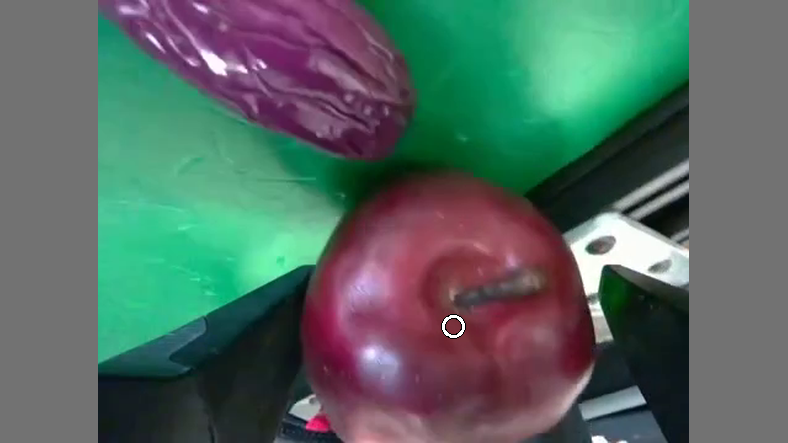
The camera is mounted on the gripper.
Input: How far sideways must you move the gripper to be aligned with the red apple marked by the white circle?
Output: Left: 7 millimetres
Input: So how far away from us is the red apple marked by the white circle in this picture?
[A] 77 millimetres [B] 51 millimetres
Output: A
